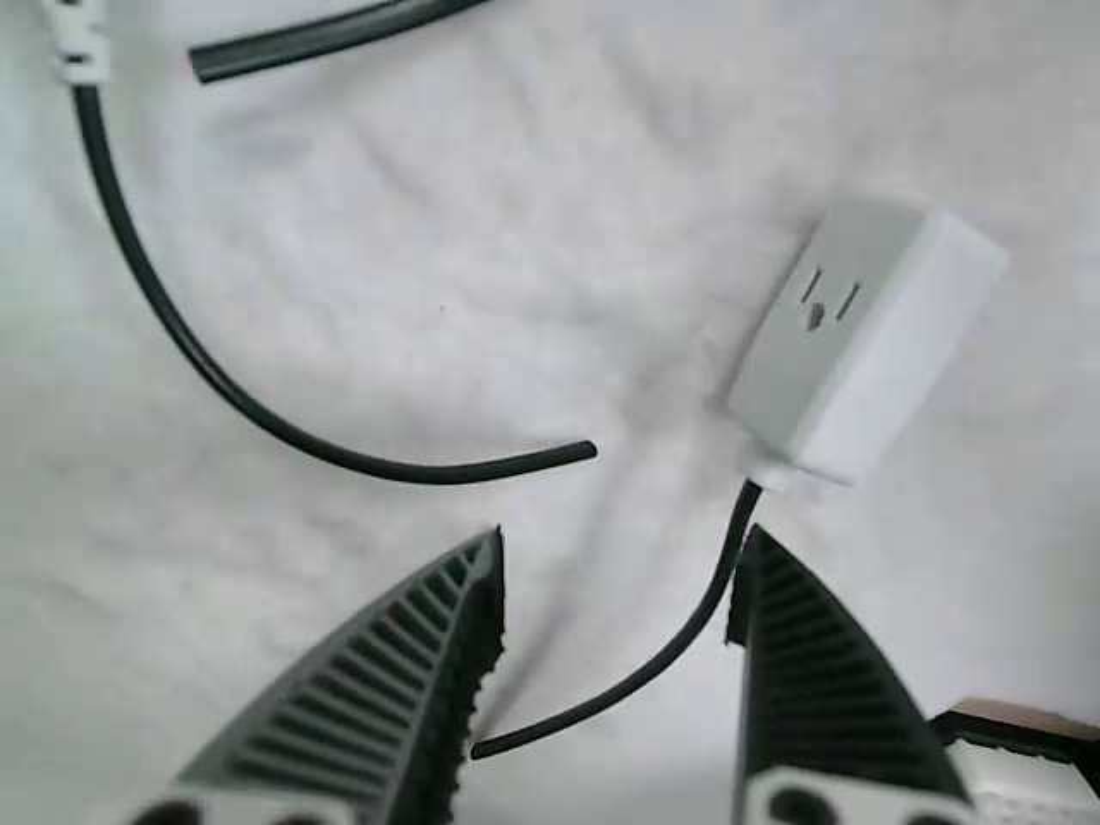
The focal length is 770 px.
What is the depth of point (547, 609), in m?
0.200
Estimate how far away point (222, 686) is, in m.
0.205
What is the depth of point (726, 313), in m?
0.162
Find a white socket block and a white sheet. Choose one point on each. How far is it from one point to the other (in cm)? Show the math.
White socket block: pixel (868, 336), depth ≈ 13.9 cm
White sheet: pixel (432, 258), depth ≈ 15.2 cm
Gap in the image plane ≈ 8.2 cm
Depth gap = 15.2 − 13.9 = 1.3 cm
Distance = √(gap in the image plane² + depth gap²) = √(8.2² + 1.3²) = 8.3 cm
